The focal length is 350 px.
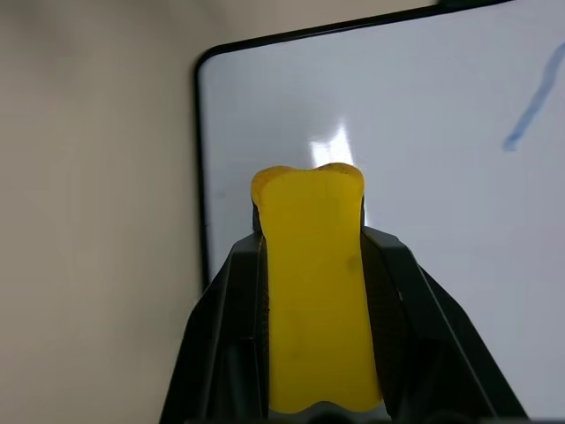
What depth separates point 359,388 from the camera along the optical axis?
0.079m

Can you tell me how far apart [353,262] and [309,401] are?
0.034 m

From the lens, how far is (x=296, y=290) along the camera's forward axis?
86 millimetres

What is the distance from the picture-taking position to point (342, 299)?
3.34 inches

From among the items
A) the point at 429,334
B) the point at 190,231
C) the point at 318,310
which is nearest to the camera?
the point at 429,334

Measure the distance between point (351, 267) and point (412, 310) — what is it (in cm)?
2.5

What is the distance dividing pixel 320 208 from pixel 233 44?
0.106 metres

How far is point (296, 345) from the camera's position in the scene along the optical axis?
0.082 meters

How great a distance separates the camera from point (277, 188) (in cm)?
9.7

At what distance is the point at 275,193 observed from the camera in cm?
9.7

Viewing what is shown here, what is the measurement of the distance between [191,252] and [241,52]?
9.0cm

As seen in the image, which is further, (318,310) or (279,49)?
(279,49)

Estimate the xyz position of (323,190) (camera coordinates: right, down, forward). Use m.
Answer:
(0.012, -0.006, 0.097)

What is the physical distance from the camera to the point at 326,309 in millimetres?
84

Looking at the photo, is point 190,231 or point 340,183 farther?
point 190,231

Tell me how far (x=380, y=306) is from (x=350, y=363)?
1.6cm

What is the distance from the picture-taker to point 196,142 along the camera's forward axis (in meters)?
0.146

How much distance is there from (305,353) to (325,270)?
2.0 cm

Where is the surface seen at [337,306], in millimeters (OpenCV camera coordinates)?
(14, 23, 84)

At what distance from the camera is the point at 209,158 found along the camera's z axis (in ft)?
0.483

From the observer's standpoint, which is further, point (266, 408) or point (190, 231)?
point (190, 231)

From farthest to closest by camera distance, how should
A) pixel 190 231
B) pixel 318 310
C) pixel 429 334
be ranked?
pixel 190 231, pixel 318 310, pixel 429 334

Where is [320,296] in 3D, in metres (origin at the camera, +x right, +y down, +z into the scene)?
(0.010, 0.021, 0.085)
